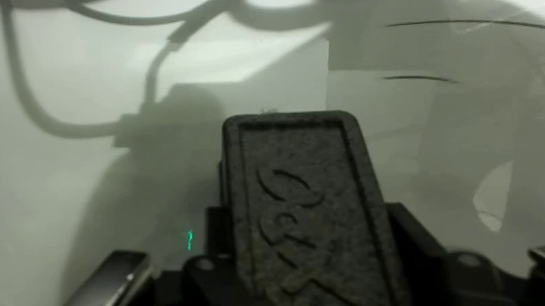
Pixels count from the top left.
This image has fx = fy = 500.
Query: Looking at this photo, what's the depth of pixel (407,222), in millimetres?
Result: 154 millimetres
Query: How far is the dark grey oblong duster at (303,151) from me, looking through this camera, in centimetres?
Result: 17.3 centimetres
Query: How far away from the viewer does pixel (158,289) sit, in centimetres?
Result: 11.7 centimetres
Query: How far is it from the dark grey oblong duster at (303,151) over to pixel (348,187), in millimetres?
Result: 20 millimetres
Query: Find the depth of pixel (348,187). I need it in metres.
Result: 0.165 metres
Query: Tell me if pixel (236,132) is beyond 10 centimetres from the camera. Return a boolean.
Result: true
